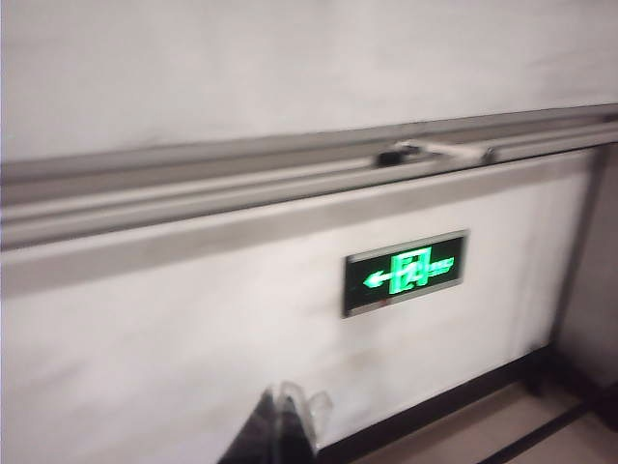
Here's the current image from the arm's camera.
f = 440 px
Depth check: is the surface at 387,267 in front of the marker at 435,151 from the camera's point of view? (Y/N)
N

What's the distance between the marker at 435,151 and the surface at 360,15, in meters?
about 0.176 meters

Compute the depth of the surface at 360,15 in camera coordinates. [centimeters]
about 45.9 centimeters

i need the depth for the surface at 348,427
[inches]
about 45.3 inches

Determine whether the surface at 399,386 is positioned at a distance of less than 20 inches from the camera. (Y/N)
N

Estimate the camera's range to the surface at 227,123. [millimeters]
about 435 millimeters

